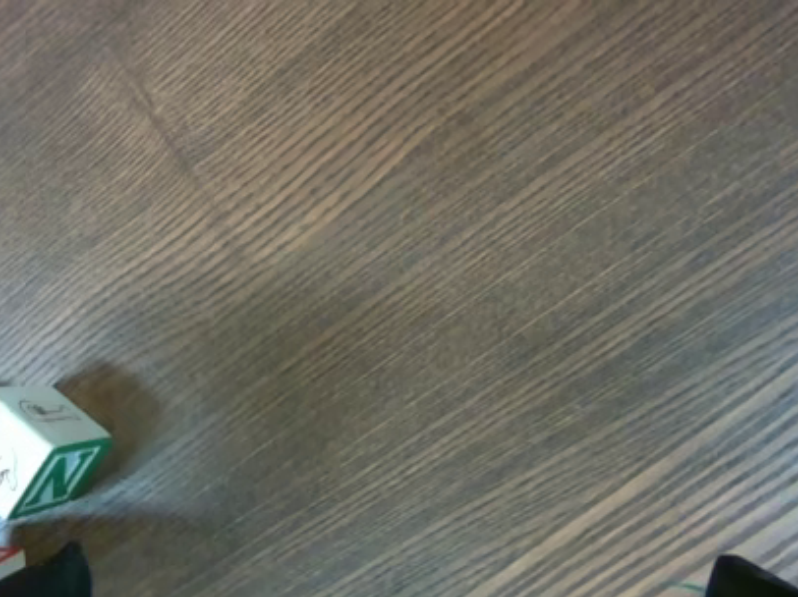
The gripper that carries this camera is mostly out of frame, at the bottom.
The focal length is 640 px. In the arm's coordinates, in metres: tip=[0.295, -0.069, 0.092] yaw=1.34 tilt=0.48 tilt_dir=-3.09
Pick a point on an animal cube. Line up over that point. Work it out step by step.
Animal cube: at (24, 450)
Spot straight below the gripper: (445, 477)
Offset right in the picture ≈ -0.124 m
Offset up in the picture ≈ 0.008 m
Picture right, in the arm's axes = (cos(yaw), sin(yaw)) = (cos(1.34), sin(1.34)) = (0.229, 0.973)
Picture up, in the arm's axes = (-sin(yaw), cos(yaw)) = (-0.973, 0.229)
Move = offset right × picture right + offset up × picture up = -0.124 × (0.229, 0.973) + 0.008 × (-0.973, 0.229) = (-0.036, -0.119) m
New position = tip + move = (0.295, -0.069) + (-0.036, -0.119) = (0.259, -0.188) m
Length of the move = √((-0.036)² + (-0.119)²) = 0.124 m
Already lined up (within 0.02 m)? 0.124 ≥ 0.02, so no
